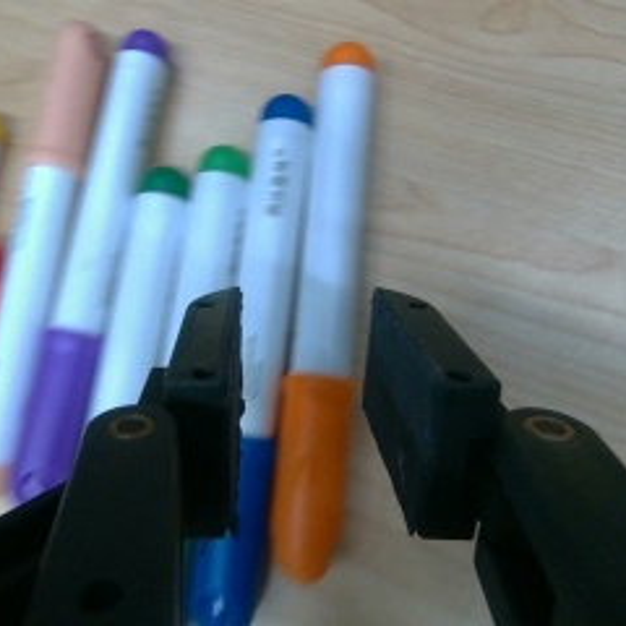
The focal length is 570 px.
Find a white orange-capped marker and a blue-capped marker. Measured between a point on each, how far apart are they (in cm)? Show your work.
White orange-capped marker: at (316, 387), depth ≈ 13.3 cm
Blue-capped marker: at (228, 567), depth ≈ 12.9 cm
Gap across the image ≈ 4.6 cm
Depth gap = 13.3 − 12.9 = 0.4 cm
Distance = √(gap across the image² + depth gap²) = √(4.6² + 0.4²) = 4.6 cm
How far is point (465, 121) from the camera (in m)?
0.153
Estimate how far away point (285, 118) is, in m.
0.147
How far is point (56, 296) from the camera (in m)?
0.151
